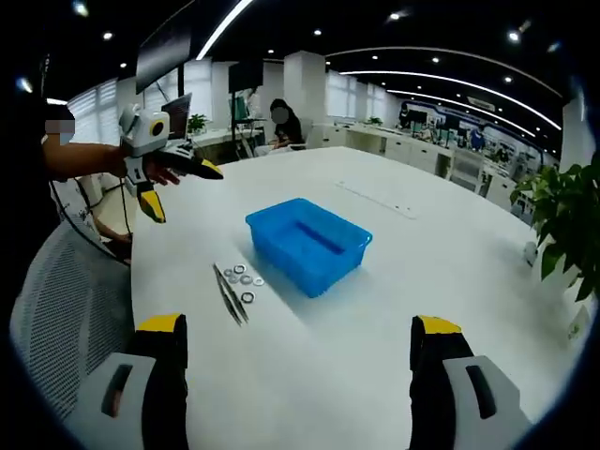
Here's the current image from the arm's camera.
the point at <394, 93>/the point at <433, 300> closer to camera: The point at <433, 300>
direct distance the point at <319, 79>–the point at <314, 336>: 493.2cm
camera-nearest of the point at <314, 336> and the point at <192, 186>: The point at <314, 336>
